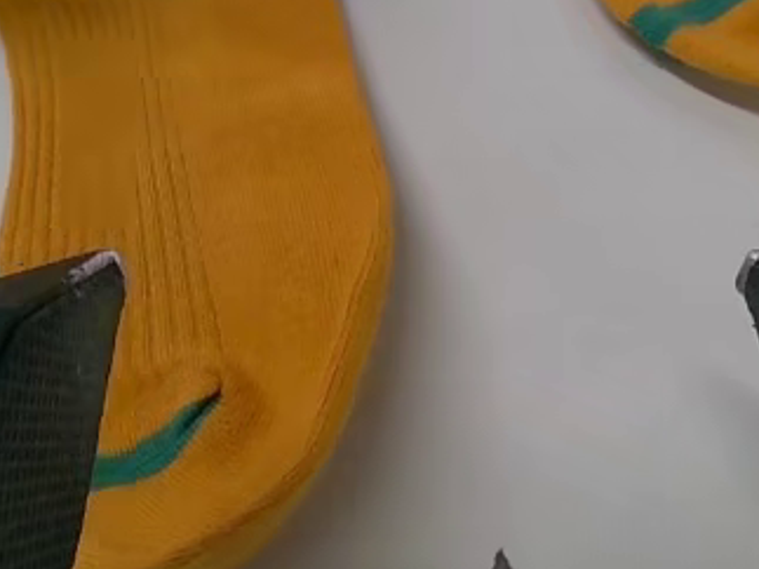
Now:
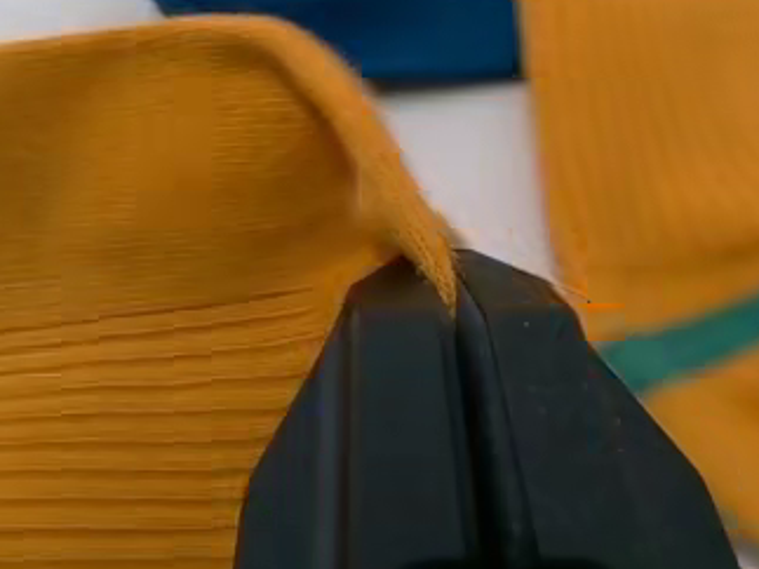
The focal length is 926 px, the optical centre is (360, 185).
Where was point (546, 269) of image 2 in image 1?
out of view
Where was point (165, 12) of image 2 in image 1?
out of view
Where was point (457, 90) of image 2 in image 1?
out of view
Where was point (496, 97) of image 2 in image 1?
out of view
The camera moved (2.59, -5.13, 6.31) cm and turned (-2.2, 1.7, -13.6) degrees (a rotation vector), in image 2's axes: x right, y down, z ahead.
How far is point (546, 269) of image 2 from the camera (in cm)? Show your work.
Match in image 1: out of view, so can't triangulate
Depth ≈ 14.4 cm
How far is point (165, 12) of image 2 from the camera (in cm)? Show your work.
Match in image 1: out of view, so can't triangulate
Depth ≈ 16.8 cm
